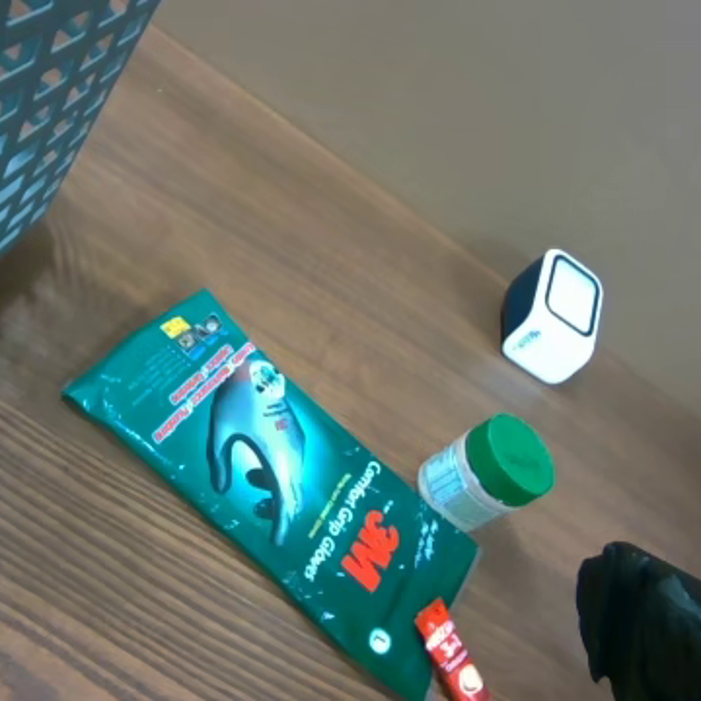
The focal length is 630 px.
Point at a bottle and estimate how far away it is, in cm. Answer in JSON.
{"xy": [489, 474], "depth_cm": 44.4}
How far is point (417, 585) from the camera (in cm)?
43.3
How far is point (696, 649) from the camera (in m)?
0.073
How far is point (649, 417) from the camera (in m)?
0.789
